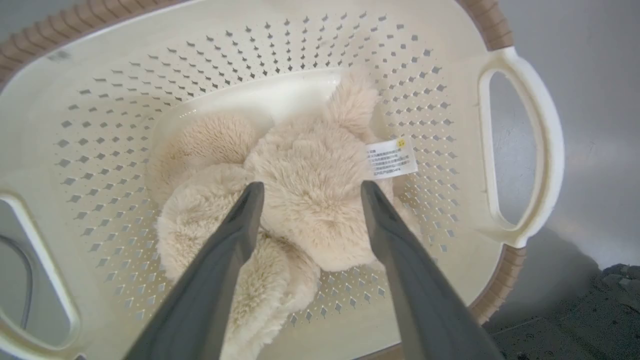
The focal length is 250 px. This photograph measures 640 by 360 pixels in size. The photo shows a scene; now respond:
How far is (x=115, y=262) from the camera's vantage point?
0.18m

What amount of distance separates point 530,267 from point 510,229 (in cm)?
28.5

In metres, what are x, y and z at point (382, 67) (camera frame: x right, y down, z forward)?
(0.062, -0.101, 0.230)

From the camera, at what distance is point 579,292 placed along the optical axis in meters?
0.36

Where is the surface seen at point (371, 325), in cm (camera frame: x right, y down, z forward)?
(4.0, 11.1, 17.8)

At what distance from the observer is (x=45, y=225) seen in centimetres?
14.5

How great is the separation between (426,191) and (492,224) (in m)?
0.07

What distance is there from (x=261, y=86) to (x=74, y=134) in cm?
15.7

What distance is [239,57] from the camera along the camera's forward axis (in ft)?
0.66

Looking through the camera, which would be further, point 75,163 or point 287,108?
point 287,108

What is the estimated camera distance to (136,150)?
0.22 m

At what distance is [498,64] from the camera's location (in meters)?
0.14

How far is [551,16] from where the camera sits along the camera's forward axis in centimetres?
27.2

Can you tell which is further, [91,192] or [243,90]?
[243,90]

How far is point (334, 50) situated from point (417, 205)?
0.555 ft

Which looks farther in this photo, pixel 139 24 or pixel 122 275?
pixel 122 275

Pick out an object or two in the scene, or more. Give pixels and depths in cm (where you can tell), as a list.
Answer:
- basket (250, 65): 22.0 cm
- toy (305, 159)

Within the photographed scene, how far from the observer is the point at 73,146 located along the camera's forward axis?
0.17 metres
